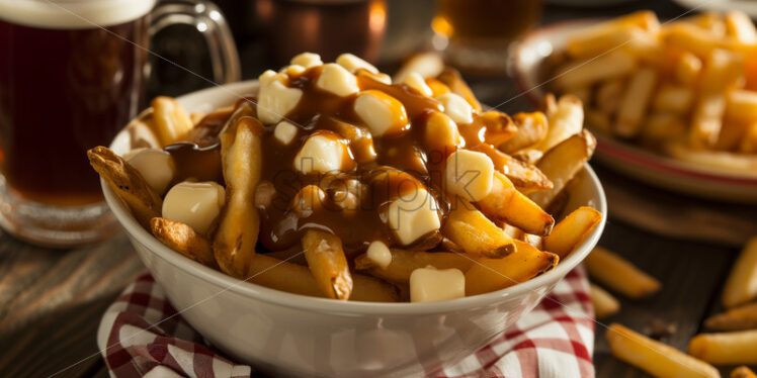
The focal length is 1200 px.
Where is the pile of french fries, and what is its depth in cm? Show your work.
Location: (371, 272)
Edges: (104, 179), (598, 215)
Span in the image = √((598 − 104)² + (215 − 179)²) = 495 px
True span ≈ 17.6 cm
Depth = focal length × true span ÷ span in the image = 1200 × 17.6 ÷ 495 = 42.7 cm
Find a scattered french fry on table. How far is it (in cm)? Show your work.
Location: (619, 274)
Edges: (586, 257), (655, 292)
Span in the image = √((655 − 586)² + (292 − 257)²) = 77 px
True span ≈ 3.6 cm
Depth = focal length × true span ÷ span in the image = 1200 × 3.6 ÷ 77 = 56.1 cm
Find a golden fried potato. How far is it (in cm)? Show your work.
Location: (127, 184)
Edges: (94, 148), (155, 216)
Span in the image = √((155 − 94)² + (216 − 148)²) = 91 px
True span ≈ 3.3 cm
Depth = focal length × true span ÷ span in the image = 1200 × 3.3 ÷ 91 = 43.5 cm
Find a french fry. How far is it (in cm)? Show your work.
Location: (240, 196)
Edges: (234, 275), (244, 117)
Span in the image = √((244 − 234)² + (275 − 117)²) = 158 px
True span ≈ 5.5 cm
Depth = focal length × true span ÷ span in the image = 1200 × 5.5 ÷ 158 = 41.8 cm
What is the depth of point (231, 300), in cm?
41.0
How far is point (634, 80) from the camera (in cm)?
65.4
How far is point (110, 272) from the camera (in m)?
0.542
